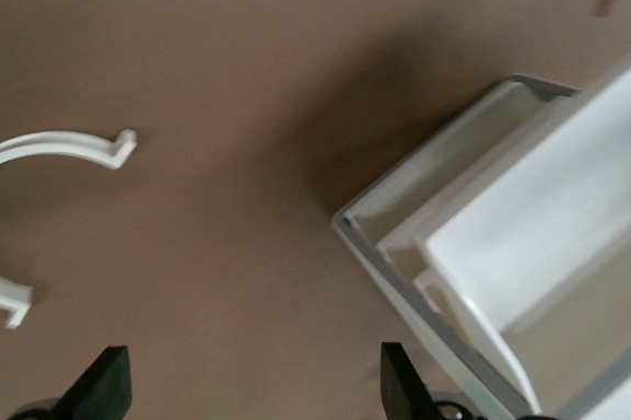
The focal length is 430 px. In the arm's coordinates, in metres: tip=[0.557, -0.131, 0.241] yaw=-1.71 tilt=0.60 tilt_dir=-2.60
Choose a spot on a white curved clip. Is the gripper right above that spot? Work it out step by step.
White curved clip: at (8, 295)
Going straight down, the gripper lands at: (154, 130)
Error right in the picture: about -0.145 m
Error up in the picture: about -0.114 m
Picture right, in the arm's axes = (cos(yaw), sin(yaw)) = (cos(-1.71), sin(-1.71)) = (-0.139, -0.990)
Picture up, in the arm's axes = (-sin(yaw), cos(yaw)) = (0.990, -0.139)
Move = error right * picture right + error up * picture up = -0.145 * (-0.139, -0.990) + (-0.114) * (0.990, -0.139) = (-0.093, 0.159) m
Target = tip + move = (0.557, -0.131) + (-0.093, 0.159) = (0.464, 0.028) m
Length of the move = sqrt((-0.093)^2 + 0.159^2) = 0.184 m
Lined up (within 0.02 m)? 0.184 >= 0.02, so no
